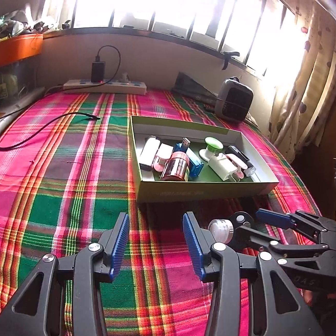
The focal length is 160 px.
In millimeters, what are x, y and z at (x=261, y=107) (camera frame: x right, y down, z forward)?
(487, -314, 681)

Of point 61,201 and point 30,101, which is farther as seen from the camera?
point 30,101

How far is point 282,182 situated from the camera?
1.017ft

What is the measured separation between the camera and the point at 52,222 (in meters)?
0.12

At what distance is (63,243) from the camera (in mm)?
113

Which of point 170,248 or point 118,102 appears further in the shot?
point 118,102

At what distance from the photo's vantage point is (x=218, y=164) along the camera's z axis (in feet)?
0.79

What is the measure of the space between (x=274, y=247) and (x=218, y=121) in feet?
1.34

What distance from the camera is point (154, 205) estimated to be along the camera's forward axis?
7.01 inches

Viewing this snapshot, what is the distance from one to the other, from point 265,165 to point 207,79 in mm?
453

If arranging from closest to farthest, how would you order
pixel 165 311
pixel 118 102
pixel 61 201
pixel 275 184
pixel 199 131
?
1. pixel 165 311
2. pixel 61 201
3. pixel 275 184
4. pixel 199 131
5. pixel 118 102

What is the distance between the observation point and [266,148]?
430mm

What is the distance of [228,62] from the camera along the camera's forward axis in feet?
1.71

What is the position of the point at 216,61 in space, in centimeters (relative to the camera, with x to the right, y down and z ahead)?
(20.3, -42.5, 50.9)

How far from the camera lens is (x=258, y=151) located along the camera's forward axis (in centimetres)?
38.5

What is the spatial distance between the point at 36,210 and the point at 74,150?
0.358 feet

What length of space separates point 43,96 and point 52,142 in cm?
27.9

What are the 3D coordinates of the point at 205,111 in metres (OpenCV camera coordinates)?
(0.124, -0.185, 0.492)

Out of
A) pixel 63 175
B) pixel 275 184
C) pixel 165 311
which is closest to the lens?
pixel 165 311

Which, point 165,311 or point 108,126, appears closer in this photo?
point 165,311

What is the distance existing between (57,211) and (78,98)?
0.34 meters

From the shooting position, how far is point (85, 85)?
0.38 meters

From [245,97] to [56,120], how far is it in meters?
0.51
